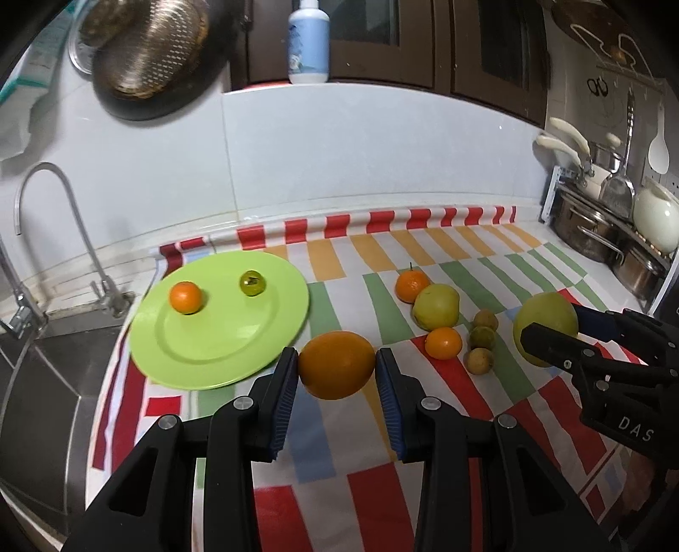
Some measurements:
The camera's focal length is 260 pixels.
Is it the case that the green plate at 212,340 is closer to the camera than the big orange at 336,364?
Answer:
No
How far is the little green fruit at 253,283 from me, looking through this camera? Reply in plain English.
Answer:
Looks like 286 mm.
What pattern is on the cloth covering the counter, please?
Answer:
Multicolored stripes
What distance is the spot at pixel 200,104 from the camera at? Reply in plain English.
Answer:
Depth: 253 mm.
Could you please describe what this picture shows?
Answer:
A kitchen counter with a sink, a colorful cloth, a green plate and various fruits, with black gripper jaws in the foreground and another gripper at the right.
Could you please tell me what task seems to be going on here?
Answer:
Fruit is apparently being picked up and sorted onto the green plate with grippers.
